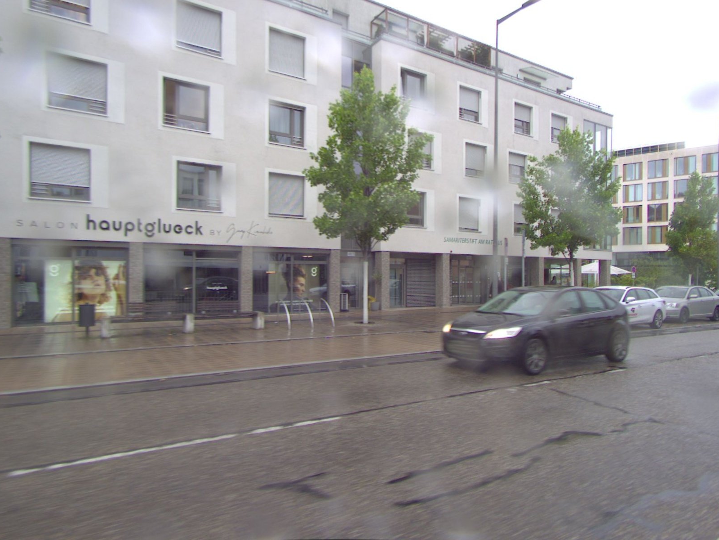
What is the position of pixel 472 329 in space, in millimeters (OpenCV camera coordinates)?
(2073, 1050, 8294)

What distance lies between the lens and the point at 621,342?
31.0 ft

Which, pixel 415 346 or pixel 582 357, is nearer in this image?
pixel 582 357

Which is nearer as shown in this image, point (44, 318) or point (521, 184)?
point (44, 318)

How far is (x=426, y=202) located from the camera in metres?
23.8

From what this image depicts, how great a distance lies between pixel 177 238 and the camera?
1678 cm

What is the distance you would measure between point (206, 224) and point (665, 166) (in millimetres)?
75791

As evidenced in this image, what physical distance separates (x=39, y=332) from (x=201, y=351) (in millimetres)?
6049

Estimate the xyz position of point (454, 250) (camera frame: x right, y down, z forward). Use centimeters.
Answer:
(553, -110, 2612)

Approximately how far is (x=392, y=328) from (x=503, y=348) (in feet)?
20.5

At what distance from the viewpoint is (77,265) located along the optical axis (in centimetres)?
1519

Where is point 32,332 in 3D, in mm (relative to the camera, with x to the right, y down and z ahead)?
(-11035, 2027, 14397)

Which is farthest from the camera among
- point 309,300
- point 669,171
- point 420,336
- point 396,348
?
point 669,171

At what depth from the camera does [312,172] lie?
50.9 ft

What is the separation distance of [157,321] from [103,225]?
385 centimetres

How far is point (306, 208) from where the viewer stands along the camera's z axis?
19.9 metres

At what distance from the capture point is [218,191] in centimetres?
1779

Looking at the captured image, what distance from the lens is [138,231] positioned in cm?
1600

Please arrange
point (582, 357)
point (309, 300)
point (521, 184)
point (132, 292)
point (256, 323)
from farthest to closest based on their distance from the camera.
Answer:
point (521, 184) > point (309, 300) > point (132, 292) > point (256, 323) > point (582, 357)

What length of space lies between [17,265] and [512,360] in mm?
15446

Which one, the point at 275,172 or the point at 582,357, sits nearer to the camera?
the point at 582,357

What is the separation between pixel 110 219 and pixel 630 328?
1606 cm

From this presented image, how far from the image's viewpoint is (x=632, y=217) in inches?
2862
